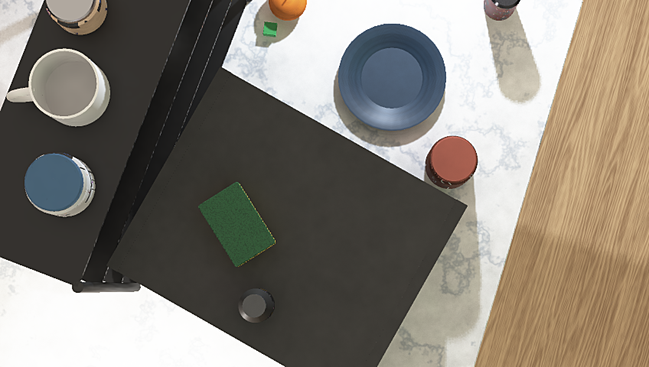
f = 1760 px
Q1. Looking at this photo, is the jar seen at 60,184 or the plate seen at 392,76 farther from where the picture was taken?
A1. The plate.

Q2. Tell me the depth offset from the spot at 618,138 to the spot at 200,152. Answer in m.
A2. Approx. -1.24 meters.

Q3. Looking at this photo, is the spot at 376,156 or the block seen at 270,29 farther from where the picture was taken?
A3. The block seen at 270,29.

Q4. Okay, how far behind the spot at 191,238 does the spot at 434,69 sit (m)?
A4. Approx. 0.52 meters.

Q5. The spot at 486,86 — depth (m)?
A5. Approx. 2.93 meters.

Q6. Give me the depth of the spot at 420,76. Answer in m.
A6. Approx. 2.92 meters.

